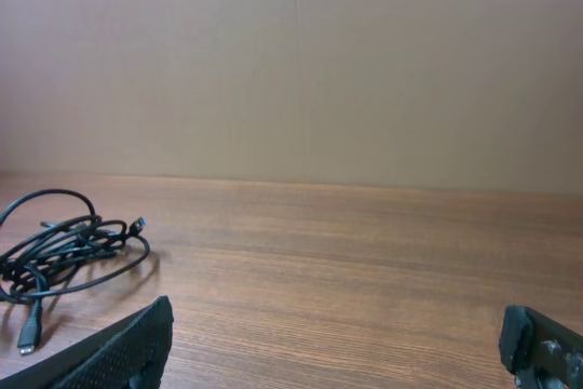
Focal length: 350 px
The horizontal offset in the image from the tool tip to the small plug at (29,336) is 29.6 cm to the left.
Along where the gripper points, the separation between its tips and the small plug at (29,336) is 16.8 cm.
